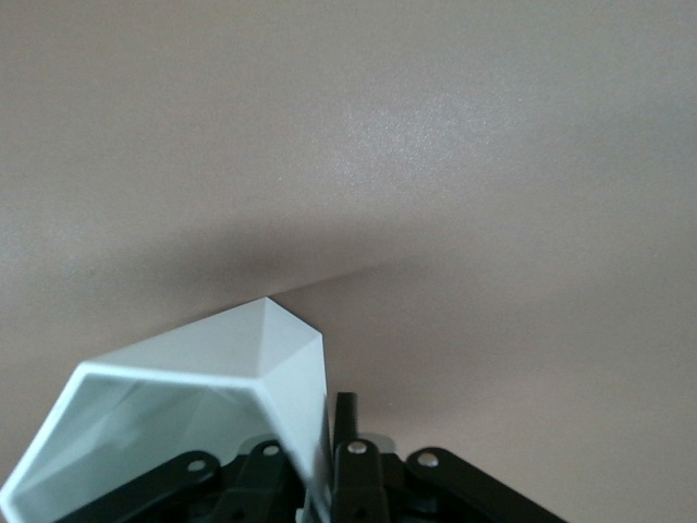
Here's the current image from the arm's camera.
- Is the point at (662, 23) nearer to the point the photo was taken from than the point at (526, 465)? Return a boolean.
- true
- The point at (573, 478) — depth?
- Roughly 211 millimetres from the viewpoint.
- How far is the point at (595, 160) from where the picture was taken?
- Roughly 187 millimetres from the viewpoint.
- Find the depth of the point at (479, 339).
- 200 millimetres from the camera.
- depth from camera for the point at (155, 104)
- Approximately 183 millimetres.
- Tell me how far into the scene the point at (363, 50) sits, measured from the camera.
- About 180 millimetres from the camera.
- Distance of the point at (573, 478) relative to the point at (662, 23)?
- Close to 215 millimetres.
